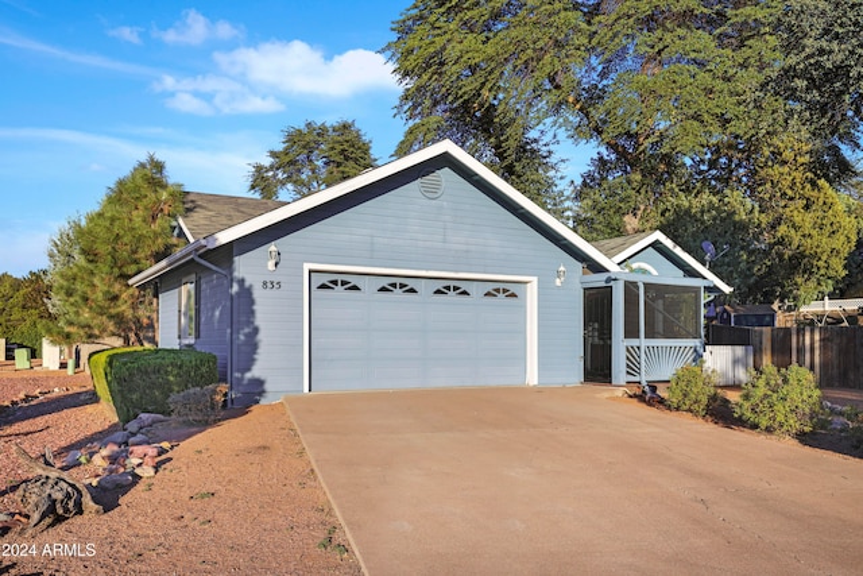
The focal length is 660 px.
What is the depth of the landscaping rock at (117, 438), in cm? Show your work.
Edges: (100, 446), (134, 433)
Actual size ≈ 45.7 cm
Size in the image = √((134 − 100)² + (446 − 433)²) = 36 px
Distance = focal length × actual size / size in the image = 660 × 45.7 / 36 = 837.8 cm
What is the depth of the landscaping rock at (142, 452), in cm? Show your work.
Edges: (129, 452), (160, 451)
Actual size ≈ 33.7 cm
Size in the image = √((160 − 129)² + (452 − 451)²) = 31 px
Distance = focal length × actual size / size in the image = 660 × 33.7 / 31 = 717.5 cm
